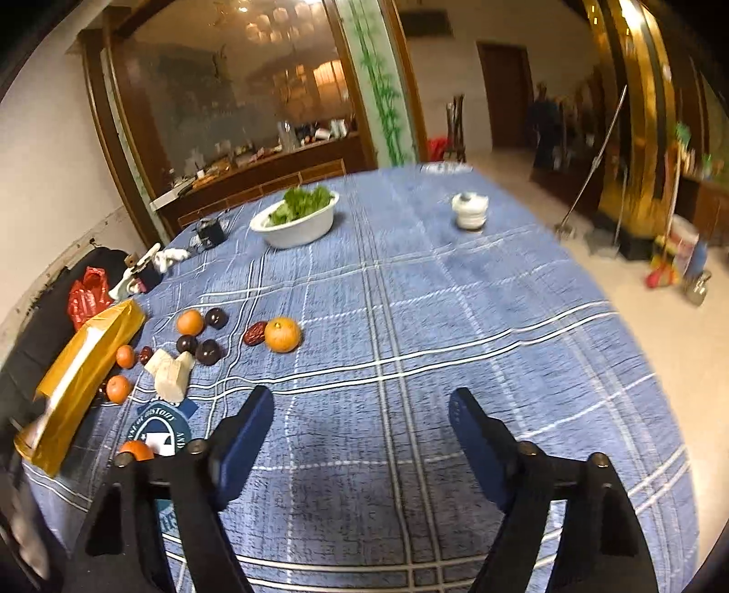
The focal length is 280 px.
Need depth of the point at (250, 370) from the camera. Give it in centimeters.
~24.3 cm.
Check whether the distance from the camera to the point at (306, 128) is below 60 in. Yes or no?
Yes.
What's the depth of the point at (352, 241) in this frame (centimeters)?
~38.1 cm.
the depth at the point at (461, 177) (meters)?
~0.512 m.
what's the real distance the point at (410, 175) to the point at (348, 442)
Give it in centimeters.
~57.4 cm.
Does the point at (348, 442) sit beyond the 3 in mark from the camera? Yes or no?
Yes.
